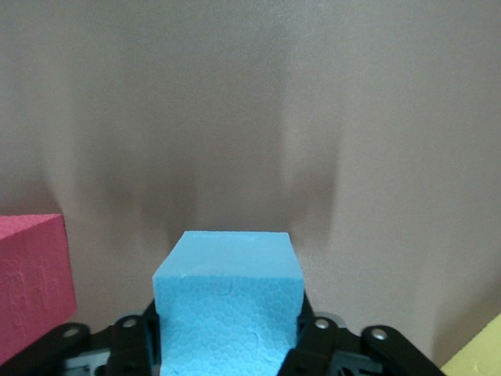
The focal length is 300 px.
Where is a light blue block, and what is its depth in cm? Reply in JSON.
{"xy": [228, 289], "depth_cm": 11.6}
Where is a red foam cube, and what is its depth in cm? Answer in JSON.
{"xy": [37, 293], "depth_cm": 15.2}
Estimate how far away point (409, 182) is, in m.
0.170
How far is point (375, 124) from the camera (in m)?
0.164
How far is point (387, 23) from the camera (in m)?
0.155
